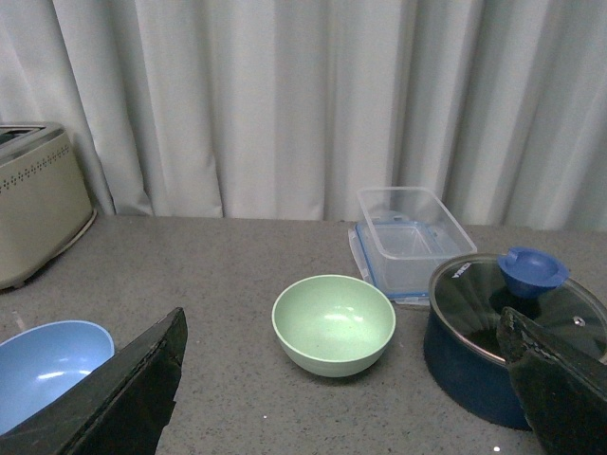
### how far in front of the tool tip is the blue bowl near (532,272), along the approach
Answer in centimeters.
Close to 20.4 centimeters.

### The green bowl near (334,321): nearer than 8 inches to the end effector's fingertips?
No

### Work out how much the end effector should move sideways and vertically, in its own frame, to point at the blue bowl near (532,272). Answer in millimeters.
Move the gripper 201 millimeters to the right and 134 millimeters down.

